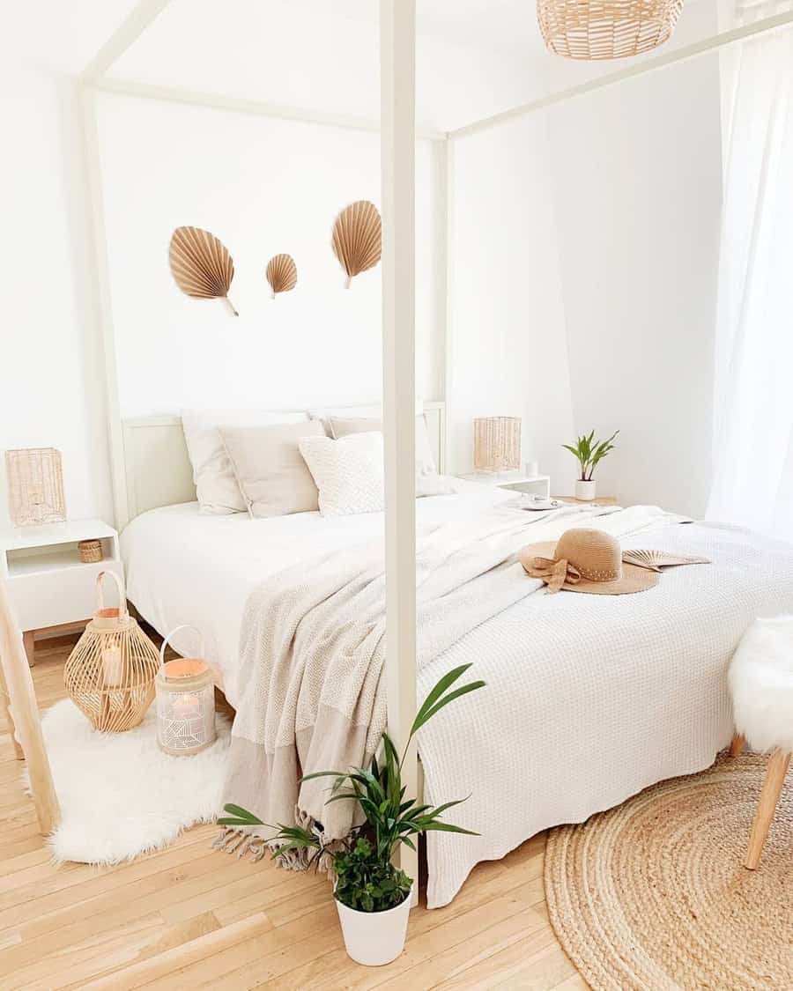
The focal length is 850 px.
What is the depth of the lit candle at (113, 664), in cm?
274.4
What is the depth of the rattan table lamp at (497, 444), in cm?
463.7
